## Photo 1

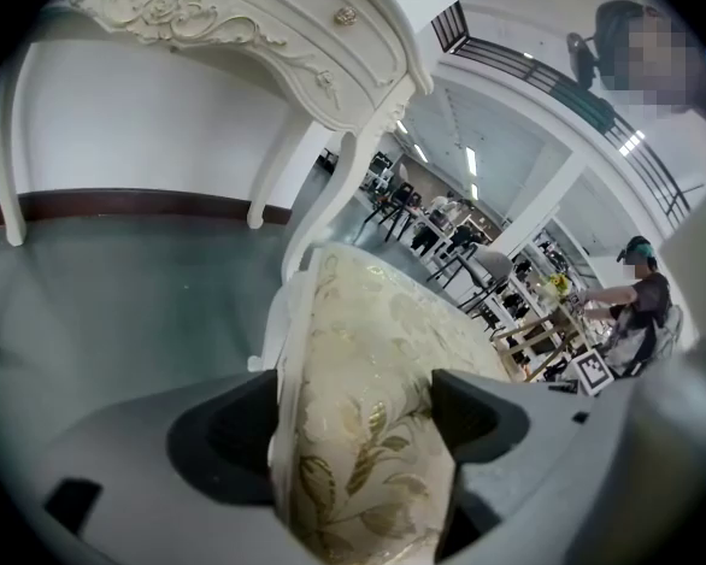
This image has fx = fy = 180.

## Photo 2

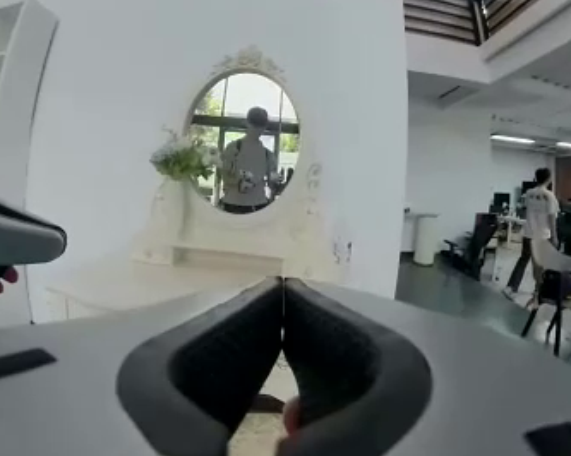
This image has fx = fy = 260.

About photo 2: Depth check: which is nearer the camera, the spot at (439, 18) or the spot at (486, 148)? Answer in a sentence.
When the spot at (439, 18) and the spot at (486, 148) are compared by distance to the camera, the closer is the spot at (439, 18).
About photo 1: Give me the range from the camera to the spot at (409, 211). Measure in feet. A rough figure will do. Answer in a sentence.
In camera coordinates, the spot at (409, 211) has a depth of 6 feet.
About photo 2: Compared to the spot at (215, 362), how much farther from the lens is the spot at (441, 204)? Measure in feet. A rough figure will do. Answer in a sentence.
The distance from the camera to the spot at (441, 204) minus the distance to the spot at (215, 362) comes out to 11 feet.
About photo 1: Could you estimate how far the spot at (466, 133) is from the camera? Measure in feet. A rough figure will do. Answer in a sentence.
The estimated depth of the spot at (466, 133) from the camera is 9 feet.
